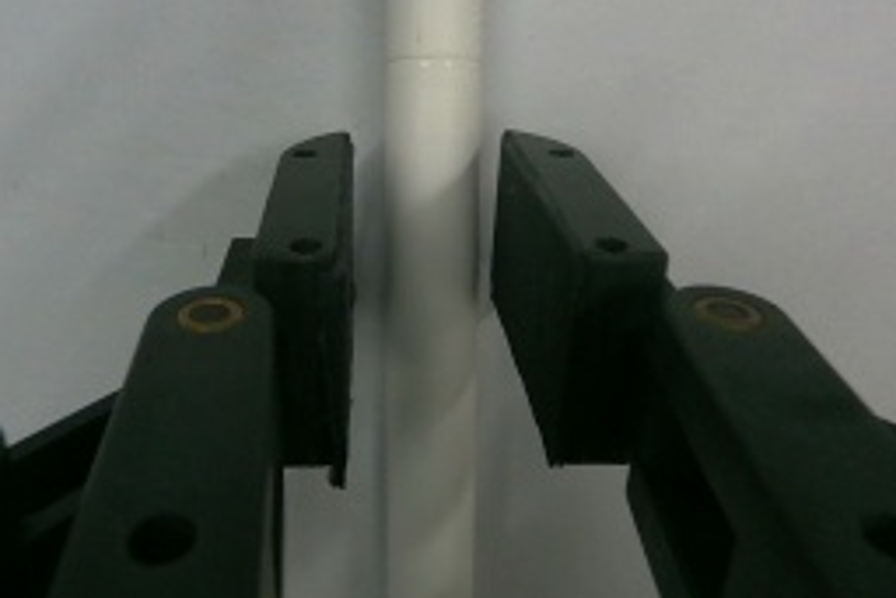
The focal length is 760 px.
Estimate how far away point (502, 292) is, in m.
0.092
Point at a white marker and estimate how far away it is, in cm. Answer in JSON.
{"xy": [432, 33], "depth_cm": 9.0}
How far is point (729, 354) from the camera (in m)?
0.063
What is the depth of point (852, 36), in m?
0.106
